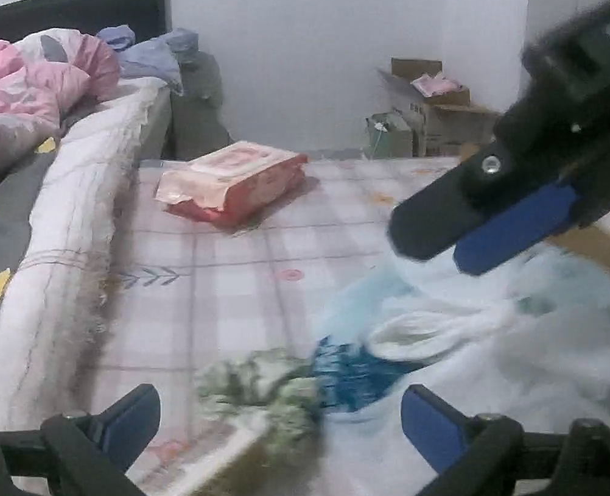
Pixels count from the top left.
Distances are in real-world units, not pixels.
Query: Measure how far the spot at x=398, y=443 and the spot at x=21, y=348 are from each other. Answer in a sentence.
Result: The segment joining the spot at x=398, y=443 and the spot at x=21, y=348 has a length of 0.234m.
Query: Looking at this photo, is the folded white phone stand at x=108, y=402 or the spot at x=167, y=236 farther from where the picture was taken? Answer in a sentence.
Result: I'd need a view that shows the folded white phone stand, and this one doesn't.
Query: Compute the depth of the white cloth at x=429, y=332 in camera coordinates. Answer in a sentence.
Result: Measured from the camera, the white cloth at x=429, y=332 is 0.256m away.
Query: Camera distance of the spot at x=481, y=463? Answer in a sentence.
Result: The spot at x=481, y=463 has a depth from the camera of 0.075m.
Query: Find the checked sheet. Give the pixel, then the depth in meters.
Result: x=228, y=284, 0.410m
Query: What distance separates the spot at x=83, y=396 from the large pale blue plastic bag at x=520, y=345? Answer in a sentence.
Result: The segment joining the spot at x=83, y=396 and the large pale blue plastic bag at x=520, y=345 has a length of 0.278m.
